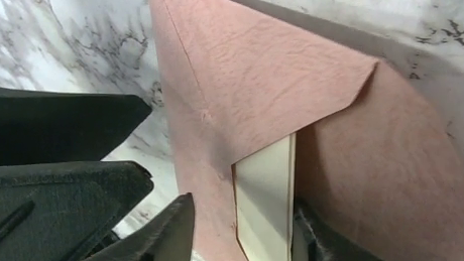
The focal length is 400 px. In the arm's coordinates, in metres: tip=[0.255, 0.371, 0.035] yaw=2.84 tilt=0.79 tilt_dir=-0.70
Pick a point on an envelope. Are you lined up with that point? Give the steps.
Envelope: pixel (254, 83)
Spot straight below the gripper: (257, 194)
Error right in the picture ≈ -0.003 m
Error up in the picture ≈ 0.045 m
Picture right, in the arm's axes = (cos(yaw), sin(yaw)) = (cos(2.84), sin(2.84)) = (-0.955, 0.297)
Picture up, in the arm's axes = (-sin(yaw), cos(yaw)) = (-0.297, -0.955)
Move = error right × picture right + error up × picture up = -0.003 × (-0.955, 0.297) + 0.045 × (-0.297, -0.955) = (-0.010, -0.044) m
Target = tip + move = (0.255, 0.371) + (-0.010, -0.044) = (0.245, 0.327) m
Distance to move = √((-0.010)² + (-0.044)²) = 0.045 m
Lined up (within 0.02 m)? 0.045 ≥ 0.02, so no
